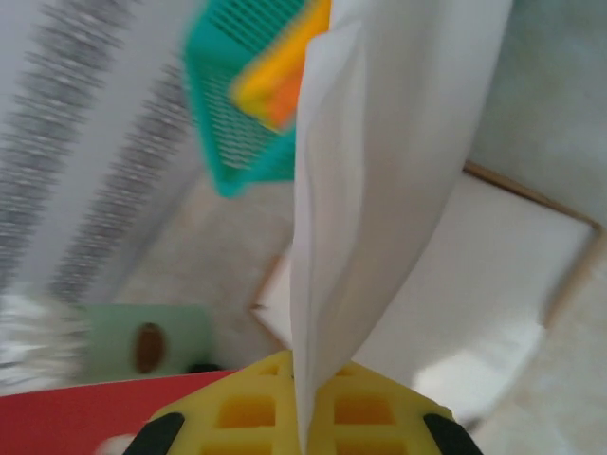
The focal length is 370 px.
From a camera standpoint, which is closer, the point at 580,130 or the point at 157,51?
the point at 580,130

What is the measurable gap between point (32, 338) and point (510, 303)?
0.414m

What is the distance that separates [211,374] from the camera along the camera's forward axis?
0.292 metres

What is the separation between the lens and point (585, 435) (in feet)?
0.735

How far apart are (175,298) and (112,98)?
0.989 feet

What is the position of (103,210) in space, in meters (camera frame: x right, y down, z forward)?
(-0.338, -0.035, 0.626)

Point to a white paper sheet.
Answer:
[379, 142]

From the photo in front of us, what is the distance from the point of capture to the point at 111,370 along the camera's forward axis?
0.409 metres

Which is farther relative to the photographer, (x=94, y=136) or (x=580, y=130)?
(x=94, y=136)

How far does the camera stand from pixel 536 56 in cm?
27.5

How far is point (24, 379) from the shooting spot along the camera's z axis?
369mm

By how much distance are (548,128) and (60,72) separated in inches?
20.18

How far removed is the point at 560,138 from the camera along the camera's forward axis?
25.7cm

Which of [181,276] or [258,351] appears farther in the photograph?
[181,276]

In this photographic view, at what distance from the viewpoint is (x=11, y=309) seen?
0.363m

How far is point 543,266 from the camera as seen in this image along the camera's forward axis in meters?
0.211

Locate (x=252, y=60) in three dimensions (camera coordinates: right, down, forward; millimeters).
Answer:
(-67, -224, 486)
